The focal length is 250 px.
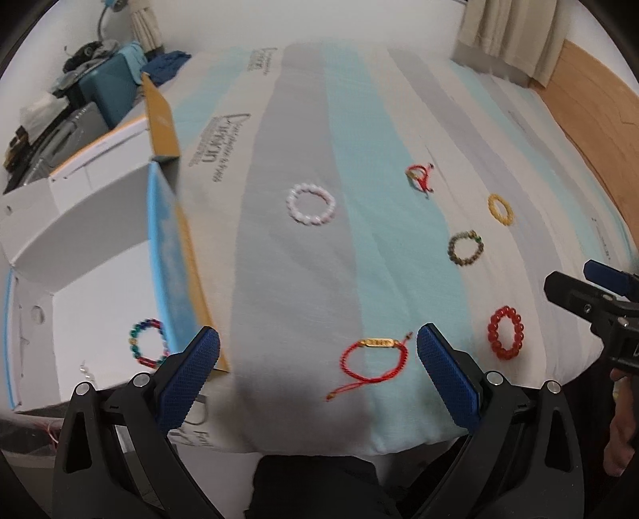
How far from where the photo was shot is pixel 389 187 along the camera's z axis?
0.363 m

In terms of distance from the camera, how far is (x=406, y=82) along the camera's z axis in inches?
24.99

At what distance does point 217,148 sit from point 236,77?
1.553ft

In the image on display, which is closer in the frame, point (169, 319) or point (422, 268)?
point (169, 319)

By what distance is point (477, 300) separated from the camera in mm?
277

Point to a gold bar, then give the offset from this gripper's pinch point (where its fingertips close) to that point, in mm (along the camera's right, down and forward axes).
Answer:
(379, 343), offset (68, 53, 121)

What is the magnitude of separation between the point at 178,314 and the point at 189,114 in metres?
0.614

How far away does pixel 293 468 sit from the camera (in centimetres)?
21.0

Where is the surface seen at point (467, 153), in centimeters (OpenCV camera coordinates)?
(34.1, -24.8, 44.1)

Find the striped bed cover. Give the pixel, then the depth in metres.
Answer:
[304, 280], 0.286 metres

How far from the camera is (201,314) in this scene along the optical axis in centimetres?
23.2

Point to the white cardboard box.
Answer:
(92, 224)

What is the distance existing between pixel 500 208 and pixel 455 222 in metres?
0.136

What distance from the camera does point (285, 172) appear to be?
37.5 cm

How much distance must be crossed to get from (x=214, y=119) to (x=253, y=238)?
1.313 ft

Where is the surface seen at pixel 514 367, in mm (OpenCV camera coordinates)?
(269, 143, 231)

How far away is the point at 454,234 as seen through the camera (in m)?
0.322

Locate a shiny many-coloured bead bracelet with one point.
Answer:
(148,348)

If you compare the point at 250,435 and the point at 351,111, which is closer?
the point at 250,435

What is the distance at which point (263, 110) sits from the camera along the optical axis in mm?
501

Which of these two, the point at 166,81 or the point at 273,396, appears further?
the point at 166,81
